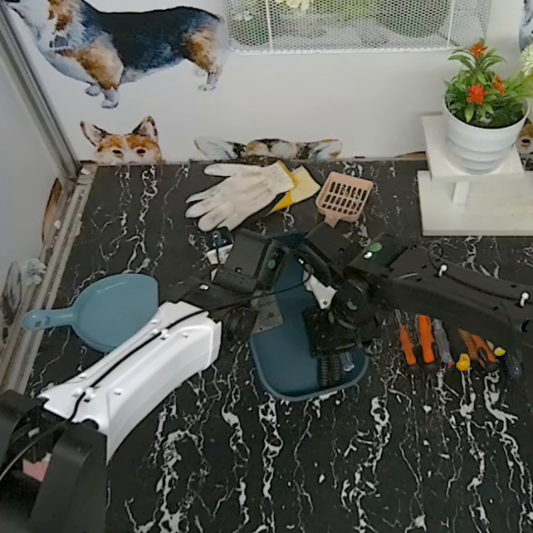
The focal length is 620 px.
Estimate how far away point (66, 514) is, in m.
0.429
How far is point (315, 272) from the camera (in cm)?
78.5
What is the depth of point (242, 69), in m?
1.113
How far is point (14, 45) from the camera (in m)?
1.028
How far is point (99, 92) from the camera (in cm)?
114.4
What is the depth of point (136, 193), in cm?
119.9
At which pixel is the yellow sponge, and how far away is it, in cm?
(304, 183), 118.7 cm
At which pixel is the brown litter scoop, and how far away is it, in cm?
(346, 198), 118.2 cm
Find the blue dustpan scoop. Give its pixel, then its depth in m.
(99, 313), 1.037 m
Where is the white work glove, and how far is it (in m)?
(243, 188), 1.175 m
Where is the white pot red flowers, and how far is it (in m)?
(485, 110), 0.894 m
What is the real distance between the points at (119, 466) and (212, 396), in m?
0.156
